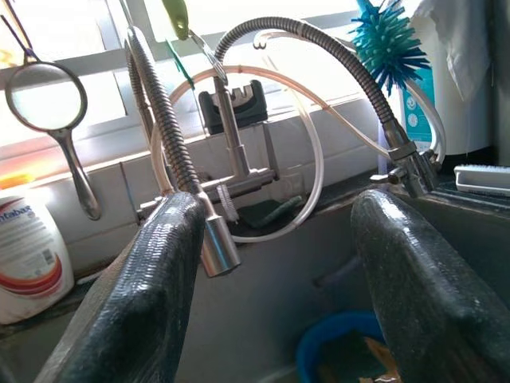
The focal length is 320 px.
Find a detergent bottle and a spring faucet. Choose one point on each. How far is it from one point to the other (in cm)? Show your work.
Detergent bottle: pixel (33, 252), depth ≈ 33.6 cm
Spring faucet: pixel (171, 151), depth ≈ 20.1 cm
Gap in the image plane ≈ 20.2 cm
Depth gap = 33.6 − 20.1 = 13.5 cm
Total distance = √(gap in the image plane² + depth gap²) = √(20.2² + 13.5²) = 24.3 cm
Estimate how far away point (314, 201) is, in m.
0.435
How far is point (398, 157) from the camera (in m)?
0.301
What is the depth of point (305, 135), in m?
0.476
